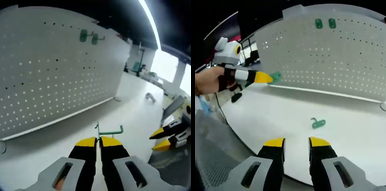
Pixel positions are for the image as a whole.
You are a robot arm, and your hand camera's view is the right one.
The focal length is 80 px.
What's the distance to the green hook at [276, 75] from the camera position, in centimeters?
around 21.5 cm

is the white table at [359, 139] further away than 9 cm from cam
yes

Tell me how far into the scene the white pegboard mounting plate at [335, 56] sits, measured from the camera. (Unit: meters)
around 0.266 m

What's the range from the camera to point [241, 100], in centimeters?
around 47.9 cm

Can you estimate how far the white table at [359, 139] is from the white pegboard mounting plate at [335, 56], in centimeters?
around 30.2 cm

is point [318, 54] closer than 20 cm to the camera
no

